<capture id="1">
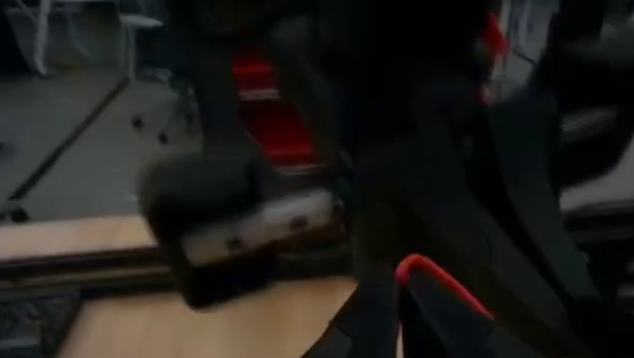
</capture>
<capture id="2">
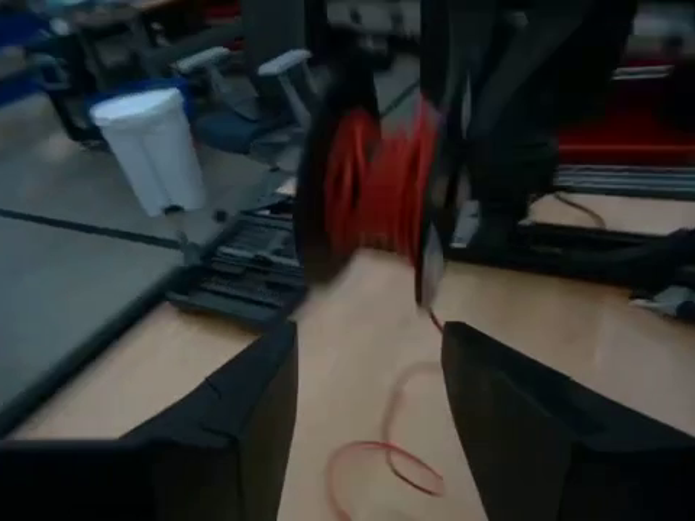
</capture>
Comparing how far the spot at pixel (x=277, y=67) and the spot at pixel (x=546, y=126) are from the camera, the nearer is the spot at pixel (x=546, y=126).
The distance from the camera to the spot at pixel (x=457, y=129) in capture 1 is 6 in.
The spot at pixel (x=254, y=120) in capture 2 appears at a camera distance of 80 in.
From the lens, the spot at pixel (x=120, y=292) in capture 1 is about 22 in away.
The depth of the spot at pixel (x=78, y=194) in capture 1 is 97 in.
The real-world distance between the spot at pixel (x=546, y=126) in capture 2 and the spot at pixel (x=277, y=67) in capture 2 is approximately 70 in.
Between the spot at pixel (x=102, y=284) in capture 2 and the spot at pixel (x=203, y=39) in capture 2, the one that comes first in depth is the spot at pixel (x=102, y=284) in capture 2.
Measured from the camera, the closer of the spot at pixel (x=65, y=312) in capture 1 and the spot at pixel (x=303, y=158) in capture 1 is the spot at pixel (x=65, y=312) in capture 1.
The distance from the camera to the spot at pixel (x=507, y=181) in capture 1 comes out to 5 in.
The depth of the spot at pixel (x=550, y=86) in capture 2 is 6 in.
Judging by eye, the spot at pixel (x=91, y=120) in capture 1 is 134 in from the camera.
